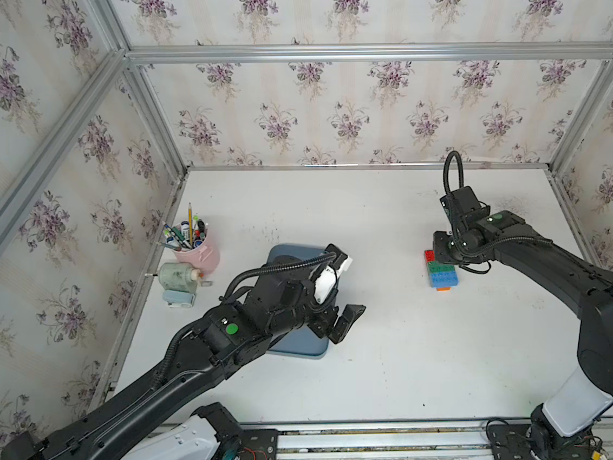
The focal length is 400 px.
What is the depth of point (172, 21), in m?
0.929
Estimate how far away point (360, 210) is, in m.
1.141
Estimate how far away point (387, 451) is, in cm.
76.0
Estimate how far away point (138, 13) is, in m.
0.907
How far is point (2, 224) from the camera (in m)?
0.612
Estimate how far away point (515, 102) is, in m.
1.127
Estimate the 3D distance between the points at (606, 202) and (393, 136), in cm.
61.5
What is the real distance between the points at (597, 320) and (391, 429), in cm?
49.6
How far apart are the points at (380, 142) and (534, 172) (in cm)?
50.2
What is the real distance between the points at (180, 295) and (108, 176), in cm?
33.1
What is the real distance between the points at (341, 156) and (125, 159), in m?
0.593
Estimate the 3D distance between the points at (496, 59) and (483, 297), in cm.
61.0
